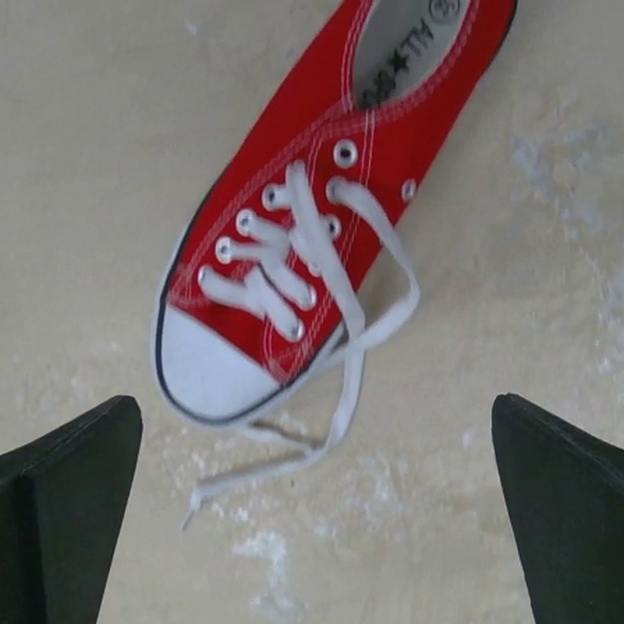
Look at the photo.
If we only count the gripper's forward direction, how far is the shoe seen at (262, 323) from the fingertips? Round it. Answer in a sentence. Along where the gripper points, the separation between its tips and the shoe seen at (262, 323) is 10 centimetres.
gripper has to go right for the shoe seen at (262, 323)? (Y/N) N
